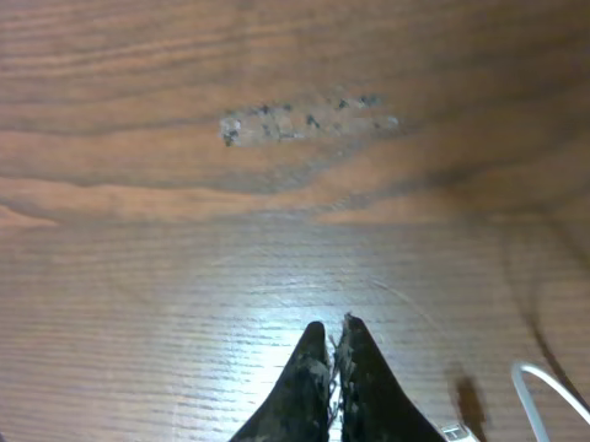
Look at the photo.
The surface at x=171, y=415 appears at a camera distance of 20.8 cm.
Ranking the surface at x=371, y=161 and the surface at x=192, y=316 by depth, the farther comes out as the surface at x=192, y=316.
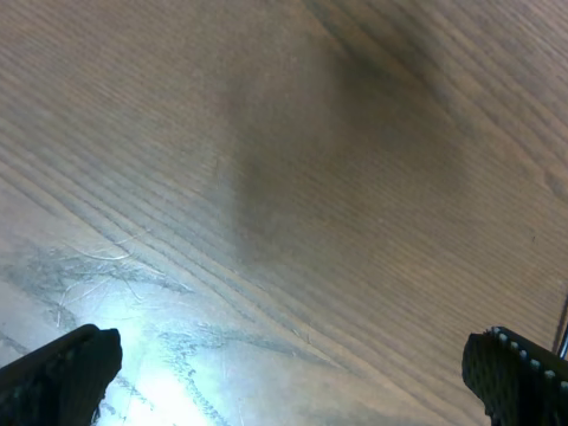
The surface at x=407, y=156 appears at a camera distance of 25.8 cm.
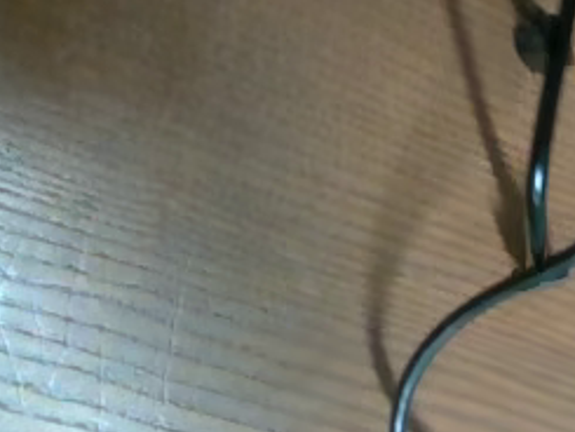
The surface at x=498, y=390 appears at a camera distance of 25.8 cm.
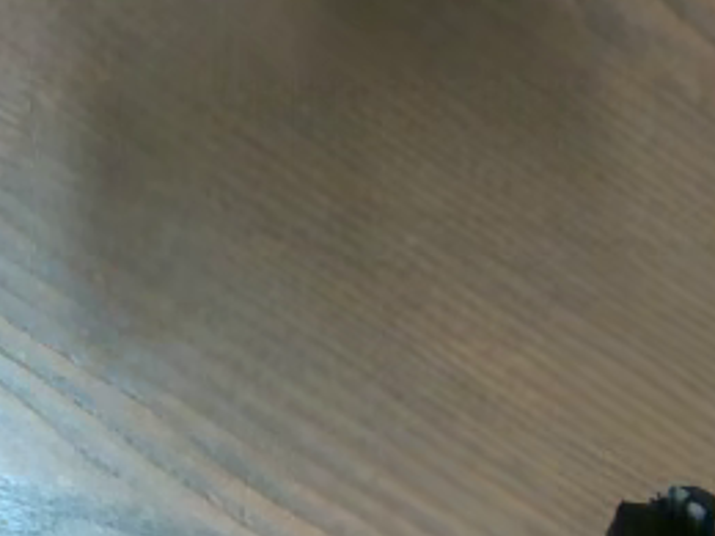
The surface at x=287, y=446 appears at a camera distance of 25.4 cm.
